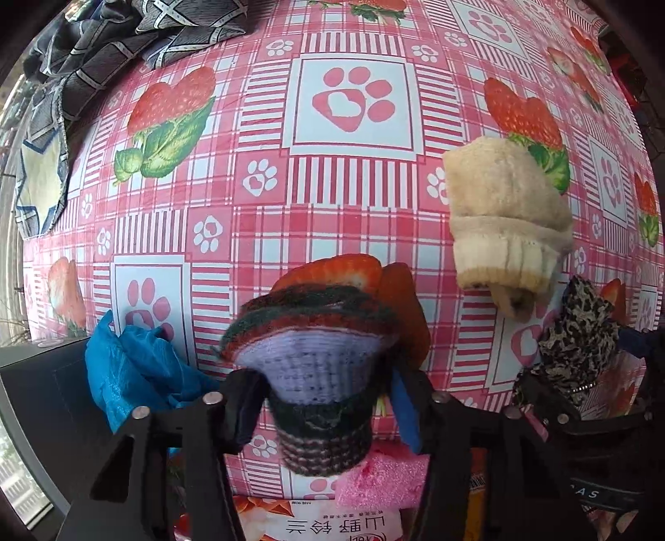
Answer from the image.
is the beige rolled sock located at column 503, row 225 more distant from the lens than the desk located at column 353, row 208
no
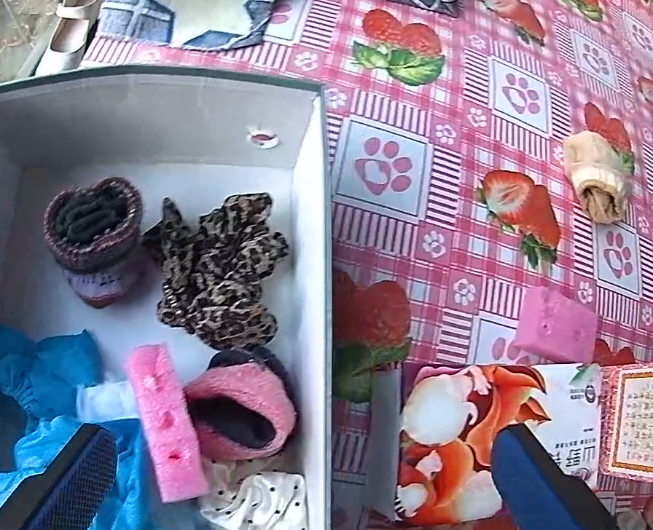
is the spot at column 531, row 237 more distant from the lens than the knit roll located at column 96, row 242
yes
